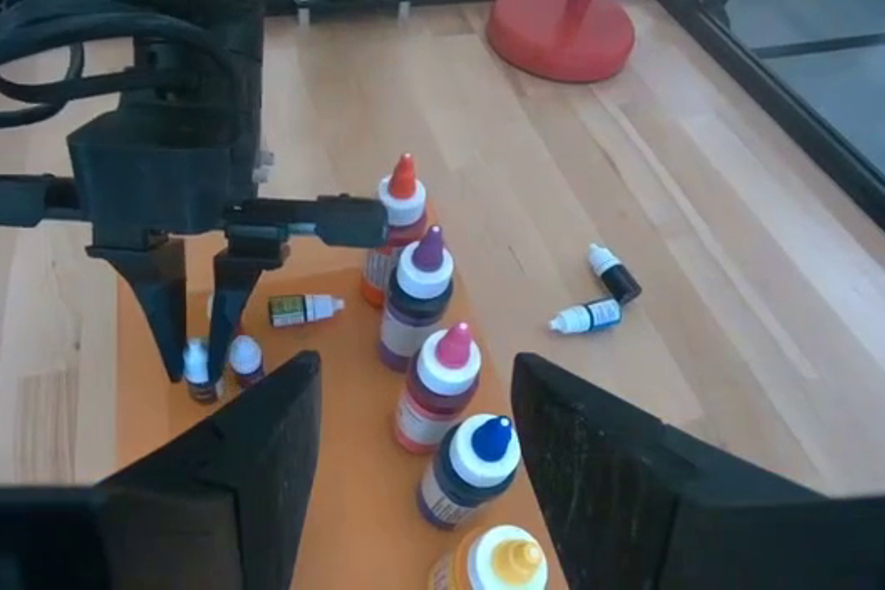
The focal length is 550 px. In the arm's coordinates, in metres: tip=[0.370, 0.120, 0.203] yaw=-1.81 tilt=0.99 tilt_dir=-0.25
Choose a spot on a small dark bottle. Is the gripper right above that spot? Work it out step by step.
Small dark bottle: pixel (610, 270)
Spot straight below the gripper: (386, 565)
Gap right in the picture ≈ 0.160 m
Gap up in the picture ≈ 0.185 m
Picture right, in the arm's axes = (cos(yaw), sin(yaw)) = (cos(-1.81), sin(-1.81)) = (-0.237, -0.972)
Picture up, in the arm's axes = (-sin(yaw), cos(yaw)) = (0.972, -0.237)
Move = gap right × picture right + gap up × picture up = 0.160 × (-0.237, -0.972) + 0.185 × (0.972, -0.237) = (0.142, -0.199) m
New position = tip + move = (0.370, 0.120) + (0.142, -0.199) = (0.512, -0.079) m
Distance to move = √(0.142² + (-0.199)²) = 0.244 m
Lined up (within 0.02 m)? 0.244 ≥ 0.02, so no
